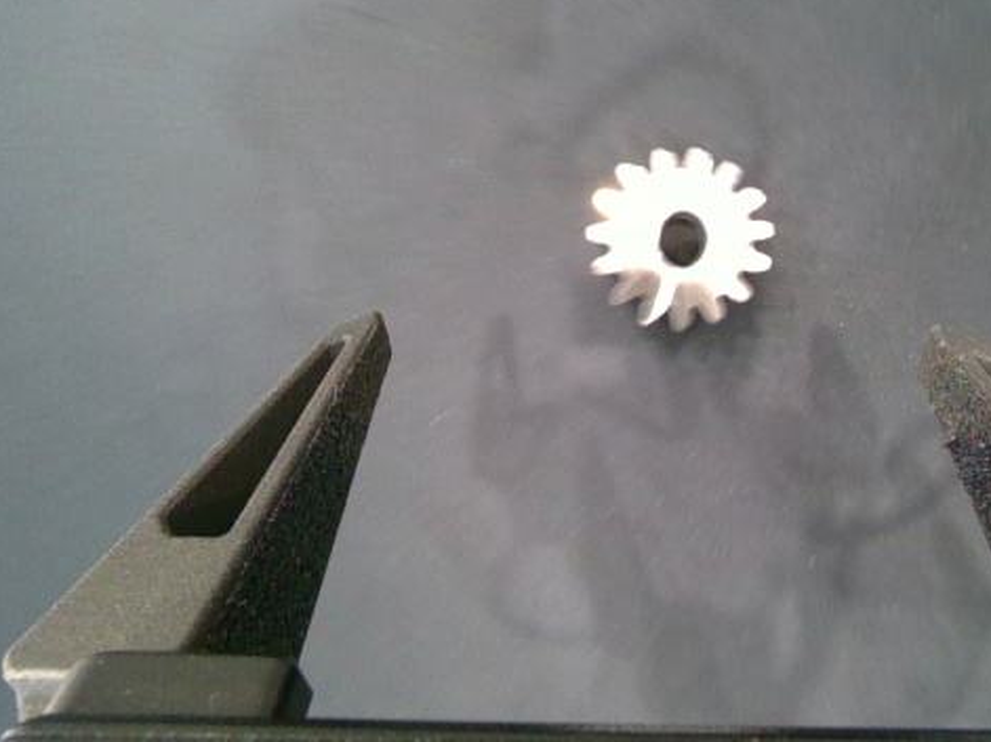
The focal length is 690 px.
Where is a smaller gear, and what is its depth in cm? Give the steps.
Position in the image: (678, 230)
Edges: (658, 149), (699, 314)
Size in pixels = sqrt((699 - 658)^2 + (314 - 149)^2) = 170 px
Real size ≈ 4.8 cm
Distance = focal length * real size / size in pixels = 690 * 4.8 / 170 = 19.5 cm
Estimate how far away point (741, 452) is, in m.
0.233
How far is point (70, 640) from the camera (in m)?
0.065
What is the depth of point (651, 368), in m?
0.231
